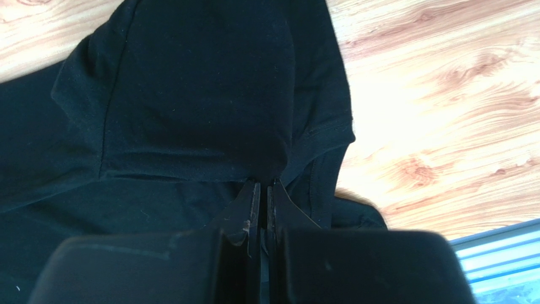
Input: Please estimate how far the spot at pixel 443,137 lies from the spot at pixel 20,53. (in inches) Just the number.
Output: 14.2
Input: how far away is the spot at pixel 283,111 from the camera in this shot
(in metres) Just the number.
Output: 0.204
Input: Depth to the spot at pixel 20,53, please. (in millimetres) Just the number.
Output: 204
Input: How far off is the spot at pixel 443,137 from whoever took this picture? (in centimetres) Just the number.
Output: 25.4
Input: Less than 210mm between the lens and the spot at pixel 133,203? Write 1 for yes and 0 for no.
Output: 0
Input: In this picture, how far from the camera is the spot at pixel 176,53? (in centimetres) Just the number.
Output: 19.8
